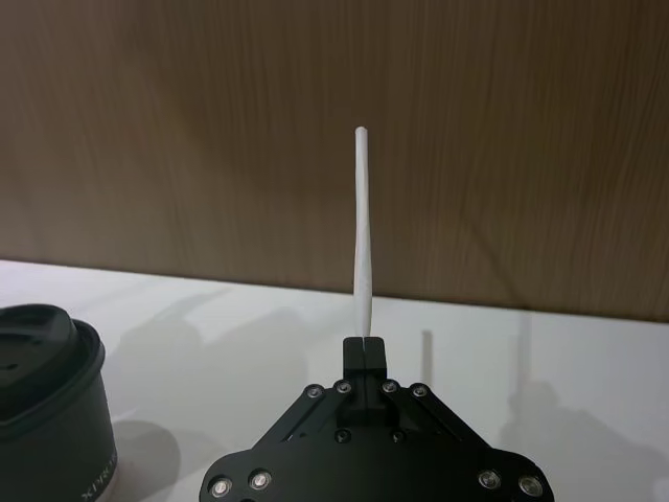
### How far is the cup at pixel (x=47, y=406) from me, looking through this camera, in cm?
18.1

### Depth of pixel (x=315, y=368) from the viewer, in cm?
33.5

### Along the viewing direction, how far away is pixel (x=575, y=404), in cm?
29.2

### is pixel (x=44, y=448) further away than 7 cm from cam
yes

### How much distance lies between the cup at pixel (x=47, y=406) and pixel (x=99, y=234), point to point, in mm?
355

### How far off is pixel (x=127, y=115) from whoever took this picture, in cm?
40.8

